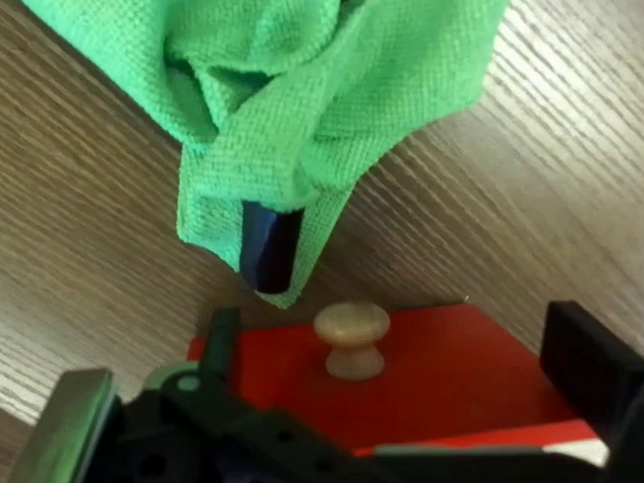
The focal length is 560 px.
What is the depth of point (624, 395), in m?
0.125
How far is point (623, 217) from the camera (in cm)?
22.9
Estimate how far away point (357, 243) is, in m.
0.224
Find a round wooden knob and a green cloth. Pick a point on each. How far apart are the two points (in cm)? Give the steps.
Round wooden knob: at (349, 322), depth: about 17.8 cm
Green cloth: at (288, 77), depth: about 15.8 cm
Offset across the image: about 7.4 cm
Depth offset = 17.8 - 15.8 = 2.0 cm
Total distance = sqrt(offset across the image^2 + depth offset^2) = sqrt(7.4^2 + 2.0^2) = 7.7 cm
